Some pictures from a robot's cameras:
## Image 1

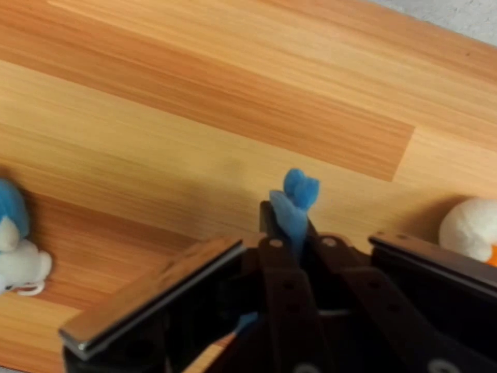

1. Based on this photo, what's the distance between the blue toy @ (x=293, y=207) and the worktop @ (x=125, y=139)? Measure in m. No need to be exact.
about 0.10 metres
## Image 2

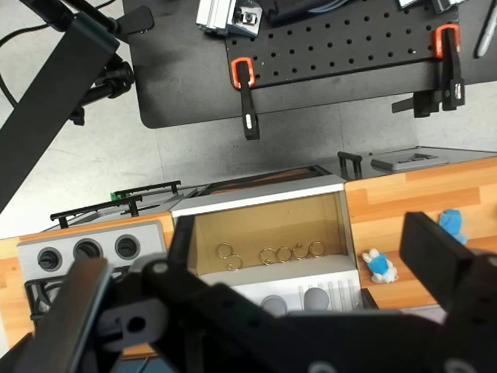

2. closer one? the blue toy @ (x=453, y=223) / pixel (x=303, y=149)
the blue toy @ (x=453, y=223)
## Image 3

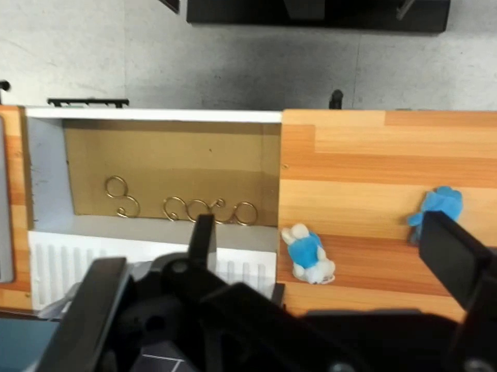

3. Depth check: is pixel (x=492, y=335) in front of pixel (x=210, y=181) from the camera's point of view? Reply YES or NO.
YES
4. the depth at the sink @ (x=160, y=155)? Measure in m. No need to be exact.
about 0.56 metres
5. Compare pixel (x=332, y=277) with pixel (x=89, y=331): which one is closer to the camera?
pixel (x=89, y=331)
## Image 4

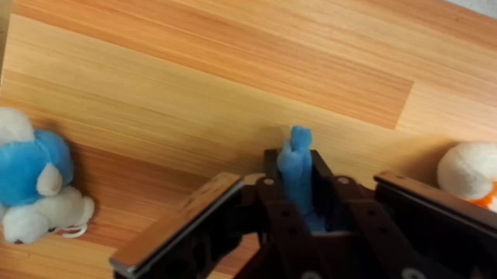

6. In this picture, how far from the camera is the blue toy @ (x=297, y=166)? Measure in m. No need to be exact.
about 0.14 metres
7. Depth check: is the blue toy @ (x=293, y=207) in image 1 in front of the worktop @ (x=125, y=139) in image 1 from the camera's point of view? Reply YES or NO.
YES
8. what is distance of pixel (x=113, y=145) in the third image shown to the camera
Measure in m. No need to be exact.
about 0.58 metres
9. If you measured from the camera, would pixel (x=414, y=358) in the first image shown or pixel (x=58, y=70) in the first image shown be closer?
pixel (x=414, y=358) in the first image shown
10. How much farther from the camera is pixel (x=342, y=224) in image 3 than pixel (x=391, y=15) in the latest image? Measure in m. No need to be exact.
0.26 metres
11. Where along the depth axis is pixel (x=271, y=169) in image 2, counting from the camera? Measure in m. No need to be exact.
about 1.30 metres
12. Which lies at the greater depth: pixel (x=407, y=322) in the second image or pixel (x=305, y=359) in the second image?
pixel (x=407, y=322) in the second image
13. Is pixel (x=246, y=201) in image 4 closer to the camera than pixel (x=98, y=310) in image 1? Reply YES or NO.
NO
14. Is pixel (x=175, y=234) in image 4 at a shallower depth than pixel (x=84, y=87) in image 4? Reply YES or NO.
YES
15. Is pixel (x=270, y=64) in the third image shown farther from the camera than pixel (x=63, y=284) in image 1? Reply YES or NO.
YES
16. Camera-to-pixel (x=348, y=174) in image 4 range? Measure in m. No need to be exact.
about 0.18 metres
